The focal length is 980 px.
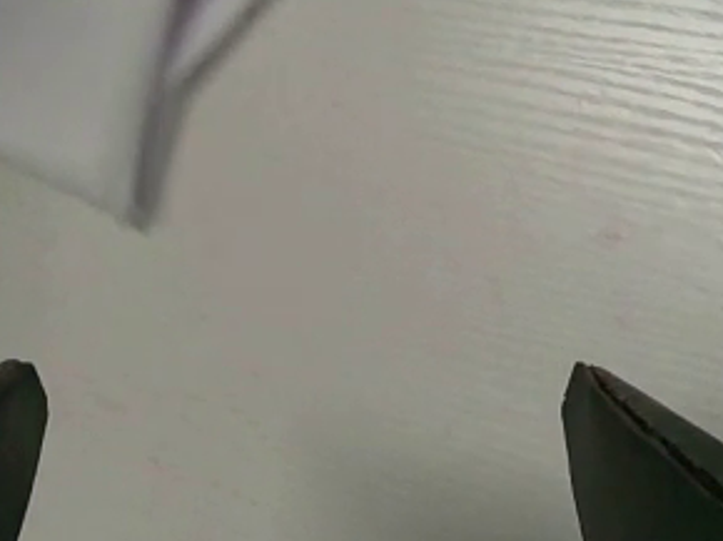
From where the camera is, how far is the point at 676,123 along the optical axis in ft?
0.784

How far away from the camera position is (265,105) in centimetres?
29.3

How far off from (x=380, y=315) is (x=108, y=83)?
0.118 m

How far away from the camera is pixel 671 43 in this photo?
0.240 metres

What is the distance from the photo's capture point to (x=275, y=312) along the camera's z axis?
29.1 centimetres

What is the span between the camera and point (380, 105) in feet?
0.904

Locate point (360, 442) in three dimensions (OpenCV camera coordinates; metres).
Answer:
(0.000, 0.049, 0.277)

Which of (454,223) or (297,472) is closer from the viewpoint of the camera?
(454,223)

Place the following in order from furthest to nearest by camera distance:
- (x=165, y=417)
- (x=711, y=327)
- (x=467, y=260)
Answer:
(x=165, y=417), (x=467, y=260), (x=711, y=327)

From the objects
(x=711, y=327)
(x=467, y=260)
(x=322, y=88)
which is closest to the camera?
(x=711, y=327)

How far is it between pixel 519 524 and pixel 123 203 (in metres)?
0.160

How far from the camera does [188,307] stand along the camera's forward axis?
0.305m

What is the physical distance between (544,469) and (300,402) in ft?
0.244

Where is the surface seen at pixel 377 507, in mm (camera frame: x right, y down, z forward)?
(4, 67, 274)

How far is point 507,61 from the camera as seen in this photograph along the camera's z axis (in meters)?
0.259

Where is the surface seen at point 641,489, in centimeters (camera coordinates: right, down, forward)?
(3.3, 2.6, 11.5)

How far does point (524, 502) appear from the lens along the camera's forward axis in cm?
25.5

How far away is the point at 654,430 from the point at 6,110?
253 mm

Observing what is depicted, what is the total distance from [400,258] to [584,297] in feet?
0.173

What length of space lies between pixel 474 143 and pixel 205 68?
3.66 inches

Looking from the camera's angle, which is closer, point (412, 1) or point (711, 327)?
point (711, 327)

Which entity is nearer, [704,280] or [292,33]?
[704,280]

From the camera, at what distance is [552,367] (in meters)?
0.252
